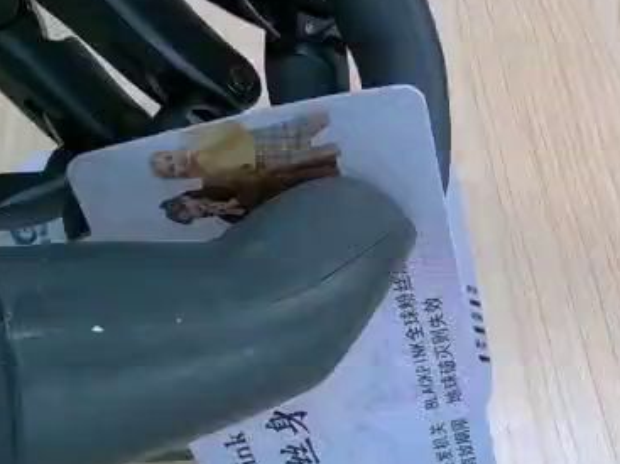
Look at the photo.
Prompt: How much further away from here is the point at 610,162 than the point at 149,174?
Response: Roughly 5.0 in farther from the camera.

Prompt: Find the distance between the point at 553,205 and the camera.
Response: I'd estimate 9.6 in.

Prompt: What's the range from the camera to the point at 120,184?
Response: It's about 5.1 in away.

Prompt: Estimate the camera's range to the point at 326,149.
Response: Roughly 5.0 in.

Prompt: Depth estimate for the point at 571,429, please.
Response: Its depth is about 8.1 in.

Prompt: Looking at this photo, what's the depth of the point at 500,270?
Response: Maybe 9.0 in.

